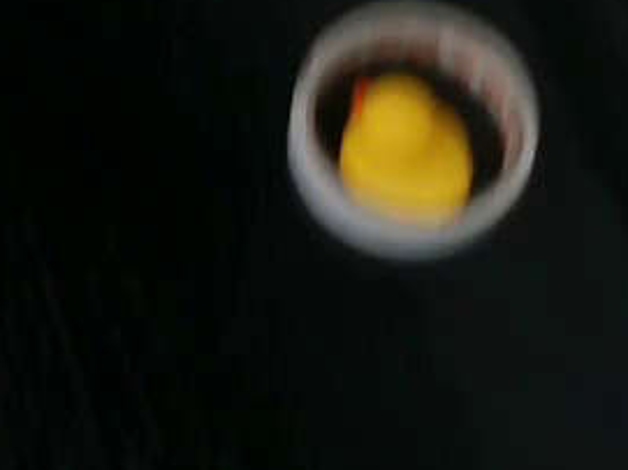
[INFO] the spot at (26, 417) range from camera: 19 inches
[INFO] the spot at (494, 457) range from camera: 19 inches
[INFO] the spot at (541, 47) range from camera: 21 inches
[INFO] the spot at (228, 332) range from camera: 19 inches
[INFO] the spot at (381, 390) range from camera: 19 inches
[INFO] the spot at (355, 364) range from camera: 20 inches
